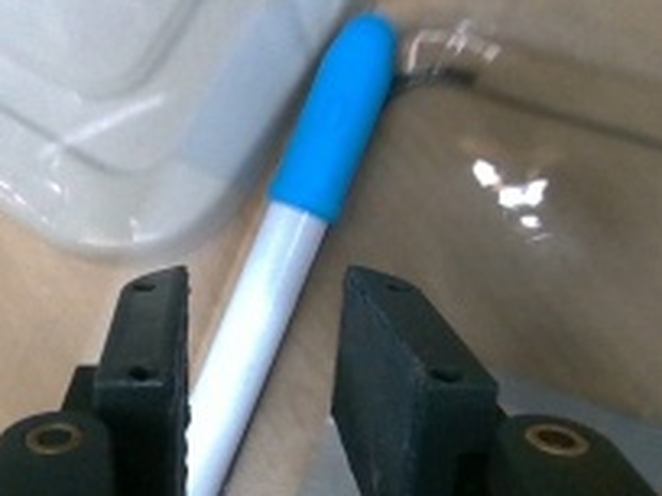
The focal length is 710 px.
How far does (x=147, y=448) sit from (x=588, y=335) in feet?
0.405

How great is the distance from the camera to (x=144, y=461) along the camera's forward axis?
0.075 metres

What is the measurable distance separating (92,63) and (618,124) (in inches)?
5.05

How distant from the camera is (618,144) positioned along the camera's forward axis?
176 mm

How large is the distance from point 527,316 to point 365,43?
72mm

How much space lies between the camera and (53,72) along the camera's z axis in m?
0.183

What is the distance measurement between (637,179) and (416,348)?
11.2cm

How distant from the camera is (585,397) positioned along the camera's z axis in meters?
0.170

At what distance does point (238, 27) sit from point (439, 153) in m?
0.058

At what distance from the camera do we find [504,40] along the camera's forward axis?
180 millimetres

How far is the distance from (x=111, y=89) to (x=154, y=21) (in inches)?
0.81

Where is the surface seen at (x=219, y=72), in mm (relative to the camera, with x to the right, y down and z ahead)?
(-29, -44, 178)

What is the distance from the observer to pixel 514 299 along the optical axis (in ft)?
0.568

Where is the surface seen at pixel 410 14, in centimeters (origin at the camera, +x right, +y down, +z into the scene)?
(1.8, -5.7, 18.3)

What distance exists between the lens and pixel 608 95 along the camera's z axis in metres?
0.177

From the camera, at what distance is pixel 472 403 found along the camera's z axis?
77 millimetres

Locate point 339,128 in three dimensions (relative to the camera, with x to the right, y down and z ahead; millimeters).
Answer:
(1, -27, 165)

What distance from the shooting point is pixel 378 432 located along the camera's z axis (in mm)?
88
